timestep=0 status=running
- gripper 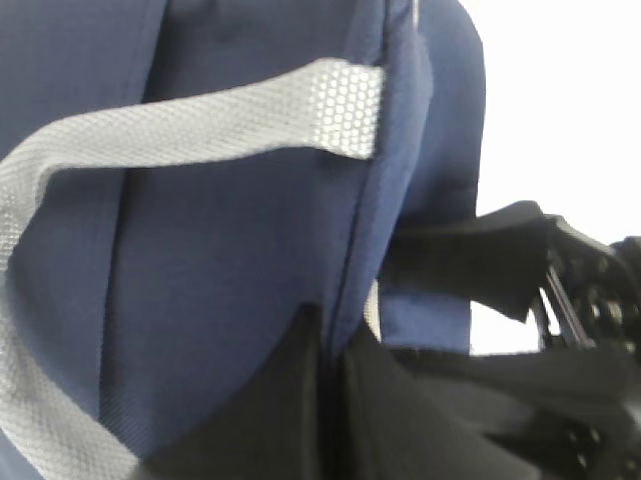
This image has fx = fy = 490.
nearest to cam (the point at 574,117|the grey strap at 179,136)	grey strap at 179,136
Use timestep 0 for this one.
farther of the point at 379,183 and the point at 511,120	point at 511,120
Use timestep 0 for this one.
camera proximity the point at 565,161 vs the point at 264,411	point at 264,411
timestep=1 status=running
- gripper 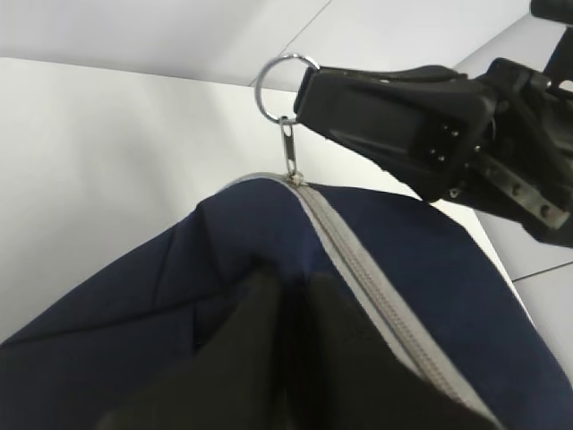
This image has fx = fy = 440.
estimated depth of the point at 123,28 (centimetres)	35.8
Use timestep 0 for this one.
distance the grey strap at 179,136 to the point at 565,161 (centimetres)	52.7
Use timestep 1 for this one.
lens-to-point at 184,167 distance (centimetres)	39.0
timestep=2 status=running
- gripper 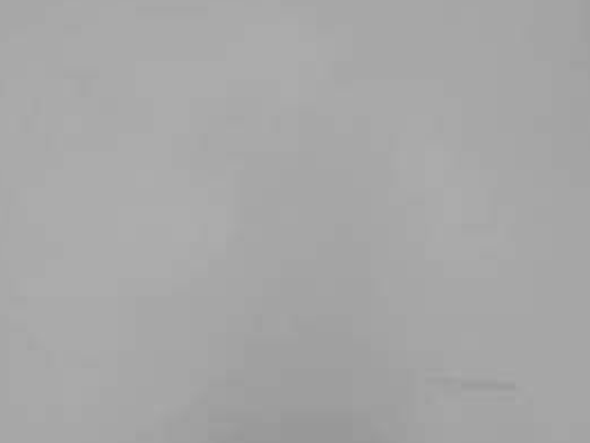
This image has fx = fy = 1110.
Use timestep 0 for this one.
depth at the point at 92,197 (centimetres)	13.4
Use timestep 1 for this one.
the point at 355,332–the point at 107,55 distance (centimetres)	37.0
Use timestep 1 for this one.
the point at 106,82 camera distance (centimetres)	38.3
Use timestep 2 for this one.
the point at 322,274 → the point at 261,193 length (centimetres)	5.6
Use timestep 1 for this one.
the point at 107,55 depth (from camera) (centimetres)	38.1
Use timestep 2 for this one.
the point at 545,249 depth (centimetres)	46.2
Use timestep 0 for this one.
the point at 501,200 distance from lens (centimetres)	49.4
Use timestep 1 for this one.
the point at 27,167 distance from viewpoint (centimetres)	30.0
